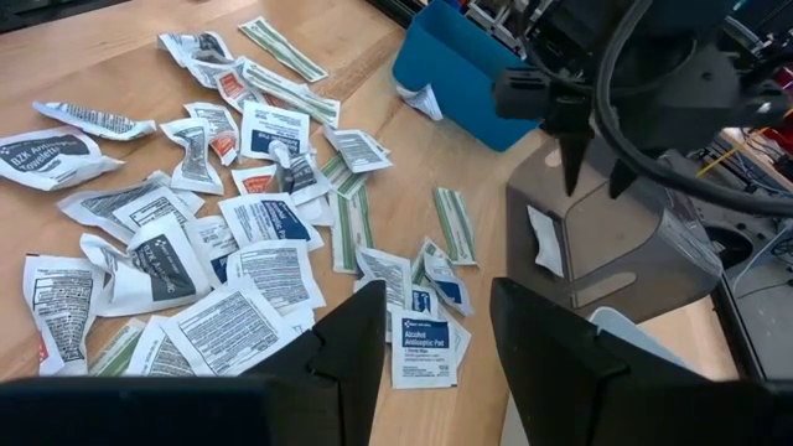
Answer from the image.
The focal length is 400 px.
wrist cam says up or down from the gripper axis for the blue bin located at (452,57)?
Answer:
Up
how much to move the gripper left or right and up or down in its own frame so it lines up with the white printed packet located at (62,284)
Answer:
17.1 cm to the left, 3.7 cm down
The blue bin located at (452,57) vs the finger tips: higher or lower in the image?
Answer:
Higher
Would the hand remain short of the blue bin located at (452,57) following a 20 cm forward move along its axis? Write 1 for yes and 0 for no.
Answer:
1
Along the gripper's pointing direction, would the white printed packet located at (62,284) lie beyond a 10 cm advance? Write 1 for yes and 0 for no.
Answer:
0
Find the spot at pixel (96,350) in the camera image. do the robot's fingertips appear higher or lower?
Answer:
Higher
